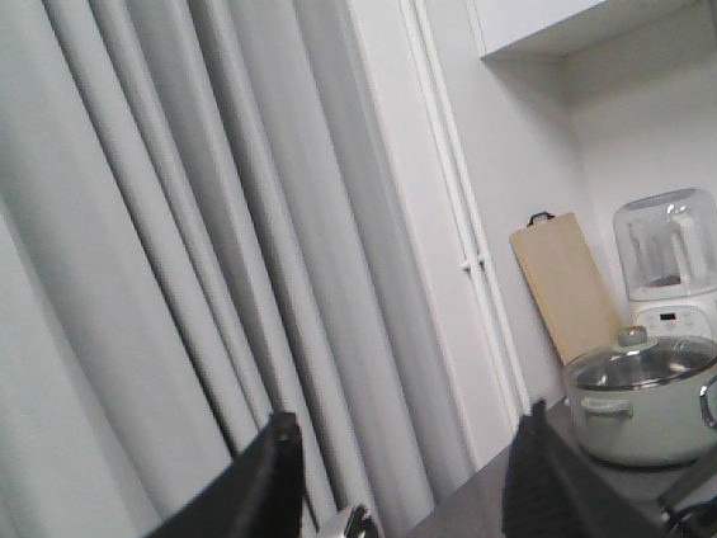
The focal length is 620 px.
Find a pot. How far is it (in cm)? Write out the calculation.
Pixel: (652, 400)
Edges: (653, 338), (653, 465)
Apparent size = 465 - 338 = 127 px
Physical size: about 19.6 cm
Distance = focal length * physical size / apparent size = 620 * 19.6 / 127 = 95.7 cm
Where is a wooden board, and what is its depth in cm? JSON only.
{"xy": [576, 307], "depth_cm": 132.4}
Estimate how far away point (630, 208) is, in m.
1.339
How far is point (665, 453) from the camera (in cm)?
88.4
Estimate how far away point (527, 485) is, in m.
0.096
